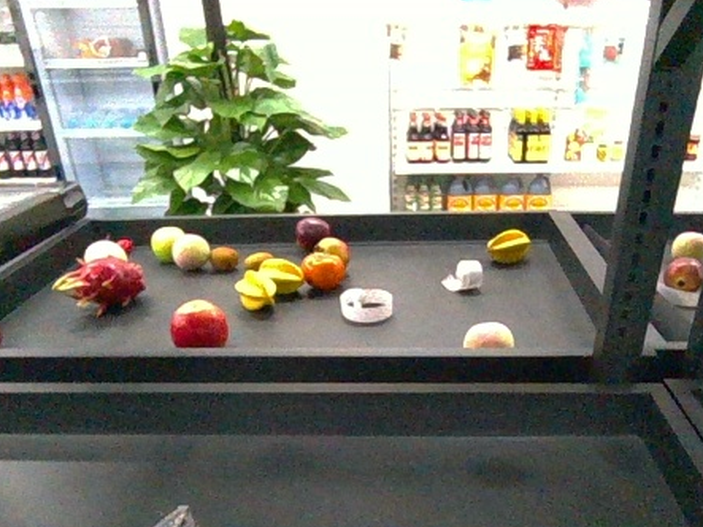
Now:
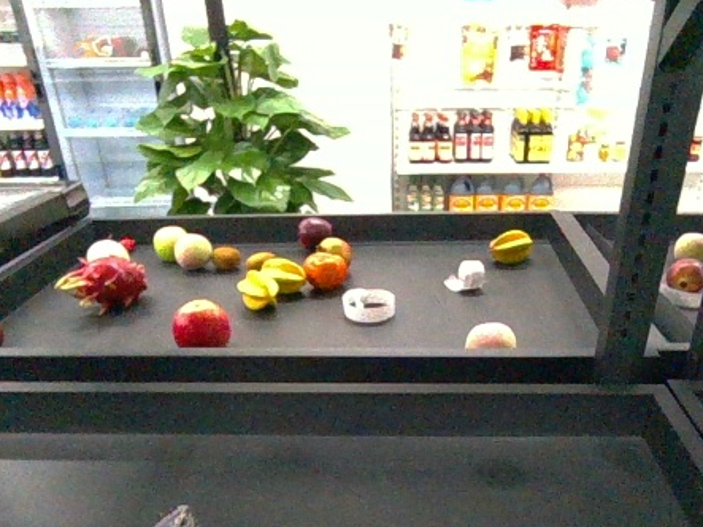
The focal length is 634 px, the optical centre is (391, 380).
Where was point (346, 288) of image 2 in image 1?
[344, 288]
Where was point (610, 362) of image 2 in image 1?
[607, 361]
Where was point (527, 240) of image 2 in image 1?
[525, 240]
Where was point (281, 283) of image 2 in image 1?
[279, 283]
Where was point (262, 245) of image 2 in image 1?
[260, 245]
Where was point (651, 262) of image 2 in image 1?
[648, 261]
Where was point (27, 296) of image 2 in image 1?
[25, 297]
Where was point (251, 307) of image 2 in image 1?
[249, 307]
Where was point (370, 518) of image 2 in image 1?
[368, 517]
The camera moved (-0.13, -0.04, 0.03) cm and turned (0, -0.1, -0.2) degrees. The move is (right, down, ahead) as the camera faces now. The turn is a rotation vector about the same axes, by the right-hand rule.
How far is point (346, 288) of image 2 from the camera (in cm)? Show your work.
Same point in image 1: (344, 288)
Lens distortion: small
Corrected for the turn = (344, 288) rotated by (0, 0.1, 0.2) degrees = (345, 288)
Shift in x = 345 − 346 = -1 px, too small to triangulate
Estimated depth ≈ 132.8 cm
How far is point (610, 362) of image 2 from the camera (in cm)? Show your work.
Same point in image 1: (607, 361)
Lens distortion: small
Corrected for the turn = (607, 361) rotated by (0, 0.1, 0.2) degrees = (608, 362)
Shift in x = 608 − 610 = -2 px, too small to triangulate
Estimated depth ≈ 84.2 cm
